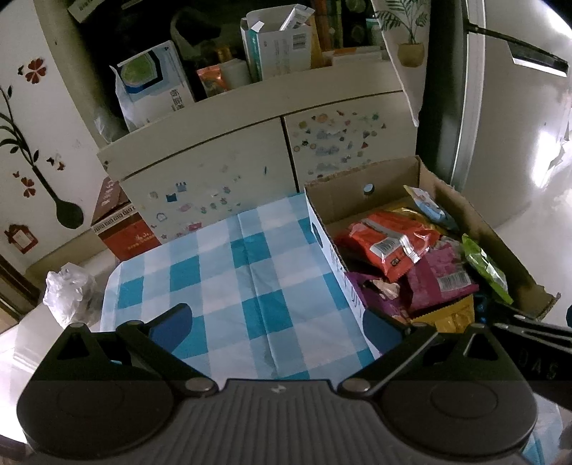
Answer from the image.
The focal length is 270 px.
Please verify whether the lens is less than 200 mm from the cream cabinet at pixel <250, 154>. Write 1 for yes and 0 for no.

0

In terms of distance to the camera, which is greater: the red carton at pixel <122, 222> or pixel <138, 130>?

The red carton at pixel <122, 222>

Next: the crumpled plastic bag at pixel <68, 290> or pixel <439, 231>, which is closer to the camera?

Pixel <439, 231>

